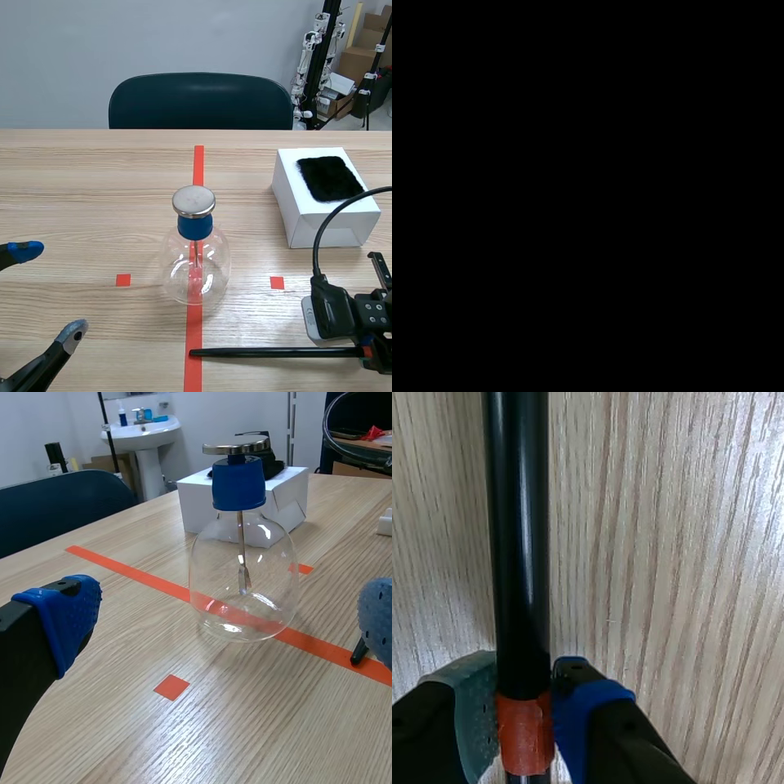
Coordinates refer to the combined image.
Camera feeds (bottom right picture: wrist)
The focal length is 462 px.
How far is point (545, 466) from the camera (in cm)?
8.2
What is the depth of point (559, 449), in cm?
9.8
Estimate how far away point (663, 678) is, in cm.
13.1
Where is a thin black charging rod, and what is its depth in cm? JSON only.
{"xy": [518, 520], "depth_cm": 8.2}
